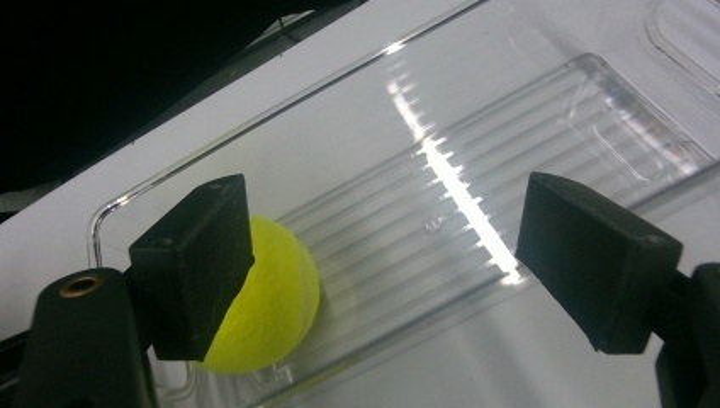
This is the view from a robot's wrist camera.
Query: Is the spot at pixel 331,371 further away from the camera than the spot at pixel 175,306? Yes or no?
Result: Yes
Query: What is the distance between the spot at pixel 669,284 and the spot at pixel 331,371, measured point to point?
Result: 14.5 cm
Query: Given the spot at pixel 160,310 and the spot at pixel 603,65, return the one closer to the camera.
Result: The spot at pixel 160,310
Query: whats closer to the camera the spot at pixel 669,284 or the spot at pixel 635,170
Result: The spot at pixel 669,284
